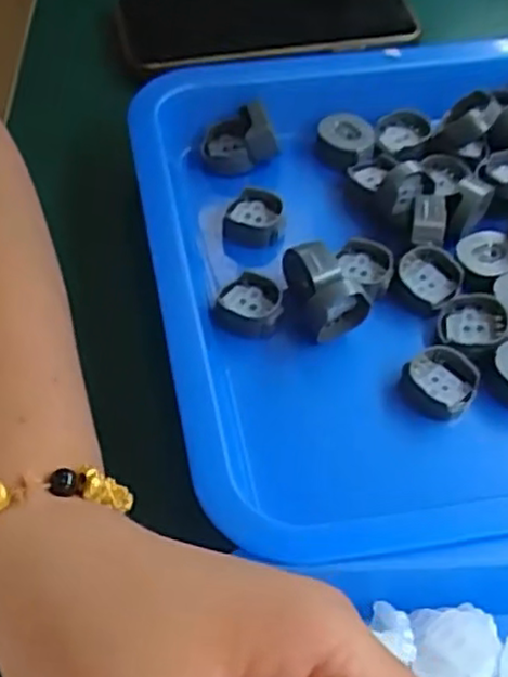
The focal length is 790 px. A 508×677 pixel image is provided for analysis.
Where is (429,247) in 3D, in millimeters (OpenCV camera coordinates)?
(76, -39, 356)

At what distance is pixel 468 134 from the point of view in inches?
15.42

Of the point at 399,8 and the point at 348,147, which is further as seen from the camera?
the point at 399,8

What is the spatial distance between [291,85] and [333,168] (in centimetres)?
4.5

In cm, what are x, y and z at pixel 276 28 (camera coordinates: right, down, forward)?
(1.3, -18.4, 49.7)

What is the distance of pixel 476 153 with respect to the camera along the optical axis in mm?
399

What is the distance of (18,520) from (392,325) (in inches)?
8.13

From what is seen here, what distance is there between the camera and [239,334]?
1.107 ft

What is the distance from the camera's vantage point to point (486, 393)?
32.4 cm

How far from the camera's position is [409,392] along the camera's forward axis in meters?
0.32

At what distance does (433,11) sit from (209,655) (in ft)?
1.59

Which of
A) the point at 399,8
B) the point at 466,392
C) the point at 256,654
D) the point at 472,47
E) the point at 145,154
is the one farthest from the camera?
the point at 399,8

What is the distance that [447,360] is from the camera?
0.33m

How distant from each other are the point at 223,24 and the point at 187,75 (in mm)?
121

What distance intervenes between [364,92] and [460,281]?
0.12 m

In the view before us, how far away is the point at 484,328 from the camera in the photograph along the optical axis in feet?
1.11

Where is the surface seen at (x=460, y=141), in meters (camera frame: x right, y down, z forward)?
(0.098, -0.092, 0.395)

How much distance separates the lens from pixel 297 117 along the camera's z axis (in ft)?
1.34

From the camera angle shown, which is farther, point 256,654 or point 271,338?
point 271,338

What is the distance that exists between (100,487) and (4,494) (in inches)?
1.02

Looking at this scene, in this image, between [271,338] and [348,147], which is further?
[348,147]

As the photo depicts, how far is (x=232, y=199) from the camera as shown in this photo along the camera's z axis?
0.38 m

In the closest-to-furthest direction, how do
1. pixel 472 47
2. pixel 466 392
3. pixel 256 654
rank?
pixel 256 654 → pixel 466 392 → pixel 472 47
